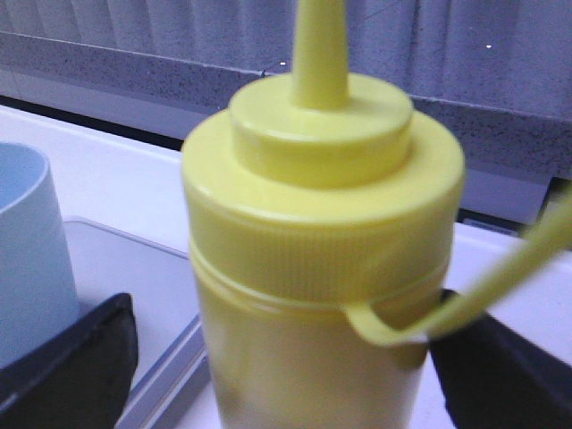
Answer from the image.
Is the cup on the gripper's right or left side? -> Confirmed: left.
In gripper-forward terms, how far away is the cup from the tips? -> I'd say 5.9 cm.
Give the horizontal offset in the image from the fingertips to the bottle. -> Probably 0.5 cm right.
How far back from the lens is the bottle? -> Its depth is about 7.9 cm.
